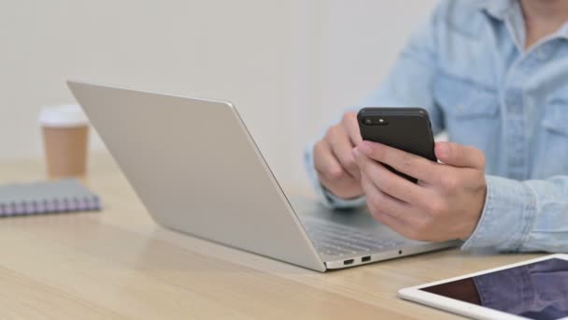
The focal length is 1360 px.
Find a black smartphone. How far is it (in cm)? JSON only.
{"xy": [399, 131], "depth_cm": 141.6}
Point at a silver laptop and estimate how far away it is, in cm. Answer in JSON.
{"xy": [225, 181], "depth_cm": 148.0}
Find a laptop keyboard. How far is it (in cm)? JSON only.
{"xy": [344, 239], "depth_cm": 156.9}
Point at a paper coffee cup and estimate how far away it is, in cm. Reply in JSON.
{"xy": [64, 140], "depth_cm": 212.2}
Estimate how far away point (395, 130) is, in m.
1.42
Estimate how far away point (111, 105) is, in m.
1.56
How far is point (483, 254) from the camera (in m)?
1.54
